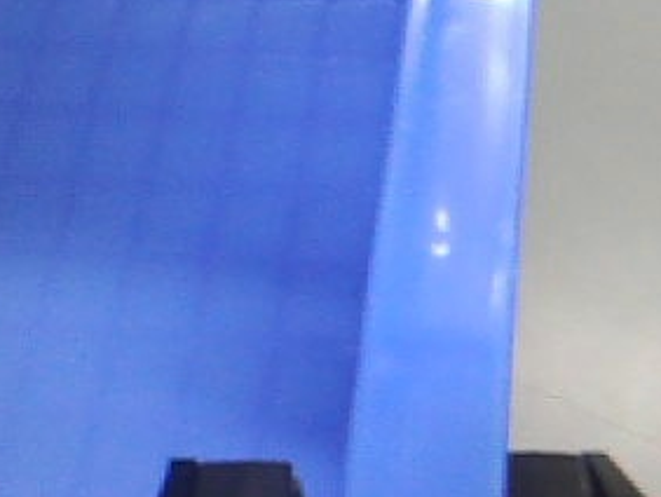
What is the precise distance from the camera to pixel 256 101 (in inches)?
12.52

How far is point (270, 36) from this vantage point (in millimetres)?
326

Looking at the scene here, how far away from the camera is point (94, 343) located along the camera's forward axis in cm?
29.1

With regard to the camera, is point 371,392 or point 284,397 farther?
point 284,397

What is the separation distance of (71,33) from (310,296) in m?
0.110

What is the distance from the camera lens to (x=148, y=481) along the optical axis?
271 millimetres

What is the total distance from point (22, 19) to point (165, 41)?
4.4 cm

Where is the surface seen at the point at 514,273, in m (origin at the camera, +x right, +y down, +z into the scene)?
(0.022, 0.003, 0.137)

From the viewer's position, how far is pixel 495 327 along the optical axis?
0.129 metres

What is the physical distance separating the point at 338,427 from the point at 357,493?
16.4 cm

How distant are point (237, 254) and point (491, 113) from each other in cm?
16.2

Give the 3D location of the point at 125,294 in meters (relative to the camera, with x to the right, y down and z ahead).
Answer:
(-0.052, 0.012, 0.296)

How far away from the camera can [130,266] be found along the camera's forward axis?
0.300 metres

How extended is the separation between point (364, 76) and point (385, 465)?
21.5cm

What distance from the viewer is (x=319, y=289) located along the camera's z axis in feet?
0.964

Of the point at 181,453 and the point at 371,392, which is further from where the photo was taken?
the point at 181,453

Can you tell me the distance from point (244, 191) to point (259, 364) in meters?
0.050

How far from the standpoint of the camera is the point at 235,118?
0.317 meters

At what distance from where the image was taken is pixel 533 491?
10.8 cm

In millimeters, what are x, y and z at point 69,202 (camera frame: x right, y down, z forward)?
(-70, -12, 312)
